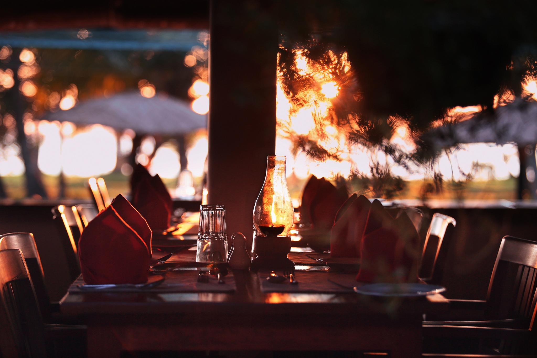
<question>Determine whether the red cloth napkin located at (116,246) is positioned farther from the camera than the hurricane oil lamp located at (273,218).
Options: No | Yes</question>
<answer>No</answer>
<question>How far does the camera sit from the placemat located at (168,284)?
Options: 3.08 metres | 2.04 metres</question>
<answer>2.04 metres</answer>
<question>So is the spot at pixel (375,126) further from the camera than 0.7 metres, would you say?
Options: Yes | No</question>
<answer>Yes</answer>
